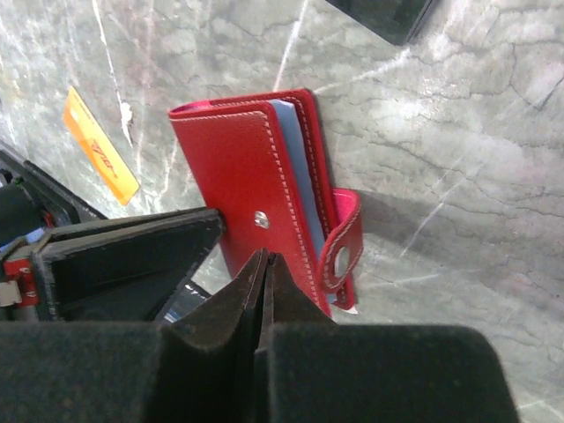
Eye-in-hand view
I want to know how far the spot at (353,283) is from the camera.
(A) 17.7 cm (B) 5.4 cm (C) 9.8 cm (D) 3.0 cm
A

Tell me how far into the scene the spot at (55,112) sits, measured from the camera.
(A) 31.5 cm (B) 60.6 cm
A

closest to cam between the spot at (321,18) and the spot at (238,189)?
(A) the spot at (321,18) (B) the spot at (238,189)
A

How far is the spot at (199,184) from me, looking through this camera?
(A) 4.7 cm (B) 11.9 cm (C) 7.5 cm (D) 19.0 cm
D

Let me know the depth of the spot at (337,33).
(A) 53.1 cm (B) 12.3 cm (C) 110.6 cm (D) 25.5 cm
B

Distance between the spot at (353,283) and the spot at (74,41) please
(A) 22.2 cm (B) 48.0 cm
A

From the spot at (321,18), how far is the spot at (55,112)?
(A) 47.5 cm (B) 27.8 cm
B

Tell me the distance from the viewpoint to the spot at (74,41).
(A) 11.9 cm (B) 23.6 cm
B

